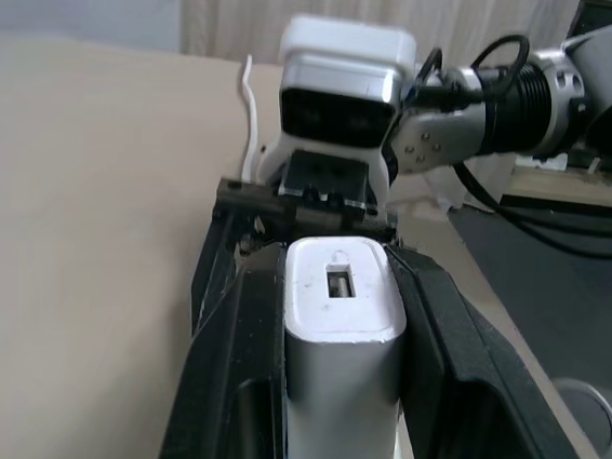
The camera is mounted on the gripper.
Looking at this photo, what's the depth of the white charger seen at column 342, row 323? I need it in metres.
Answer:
That's 0.073 metres.
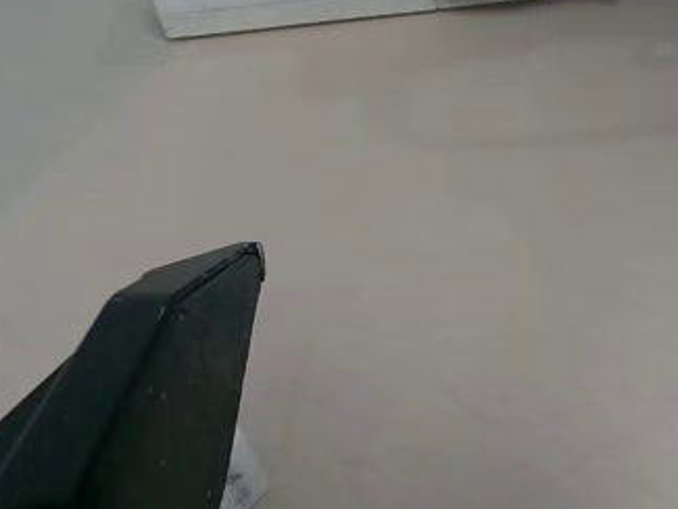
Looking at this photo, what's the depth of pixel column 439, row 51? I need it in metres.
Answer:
That's 0.337 metres.
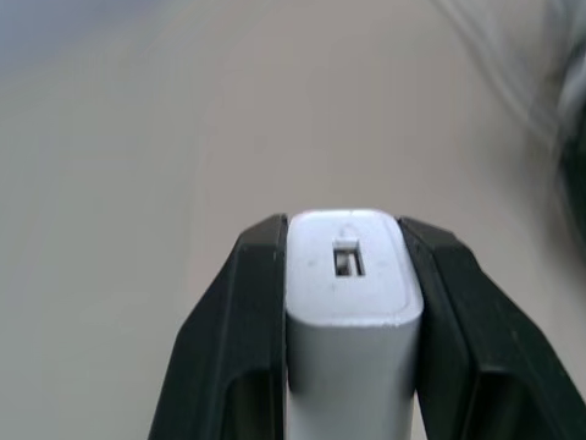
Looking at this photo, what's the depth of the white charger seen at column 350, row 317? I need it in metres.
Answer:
That's 0.072 metres.
